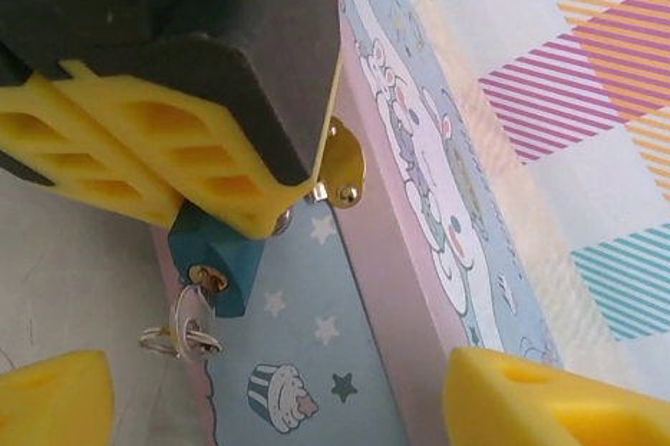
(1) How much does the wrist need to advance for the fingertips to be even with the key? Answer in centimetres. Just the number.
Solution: 1.5
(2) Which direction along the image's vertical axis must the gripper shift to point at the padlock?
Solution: up
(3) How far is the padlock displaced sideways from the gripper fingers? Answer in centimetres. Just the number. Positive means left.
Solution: 1.3
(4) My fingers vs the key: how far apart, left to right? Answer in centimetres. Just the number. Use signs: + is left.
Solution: 1.5
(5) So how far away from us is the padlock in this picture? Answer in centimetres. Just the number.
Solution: 10.3
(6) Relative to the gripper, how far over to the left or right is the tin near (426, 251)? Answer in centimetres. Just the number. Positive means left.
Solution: -3.6
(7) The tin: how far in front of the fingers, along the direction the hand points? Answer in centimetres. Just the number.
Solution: 4.4
